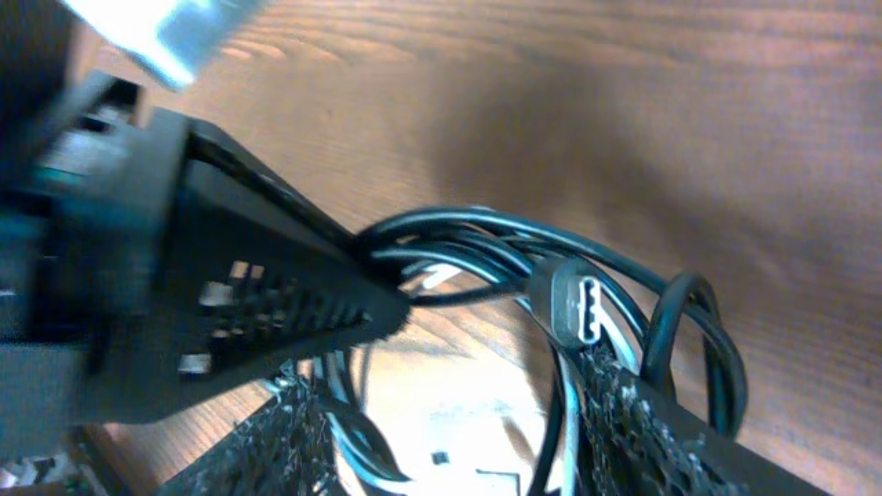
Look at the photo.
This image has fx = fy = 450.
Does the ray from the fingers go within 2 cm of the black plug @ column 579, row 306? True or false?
False
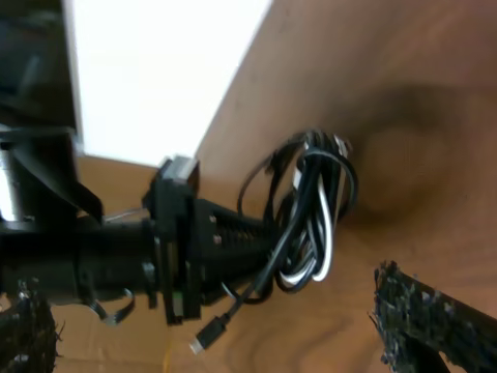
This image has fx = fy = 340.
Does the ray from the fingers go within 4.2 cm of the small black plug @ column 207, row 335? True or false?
False
